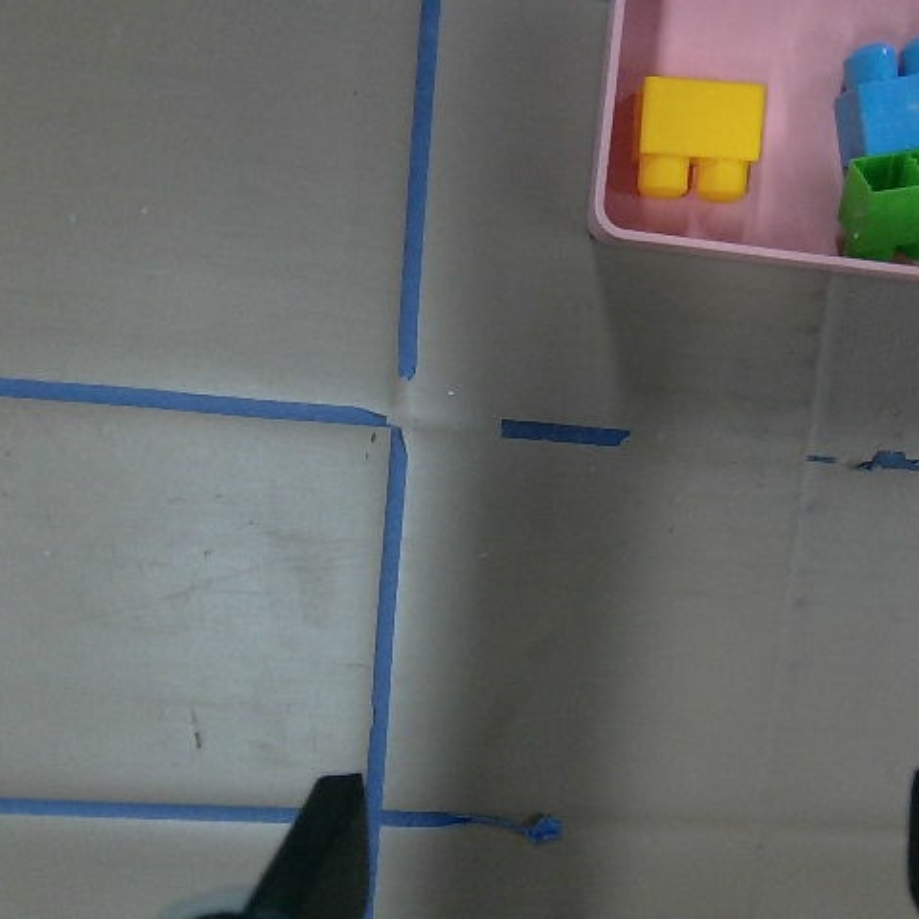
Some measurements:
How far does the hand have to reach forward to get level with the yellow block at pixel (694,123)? Approx. 32.2cm.
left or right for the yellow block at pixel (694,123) Right.
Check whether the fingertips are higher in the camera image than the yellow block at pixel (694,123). No.
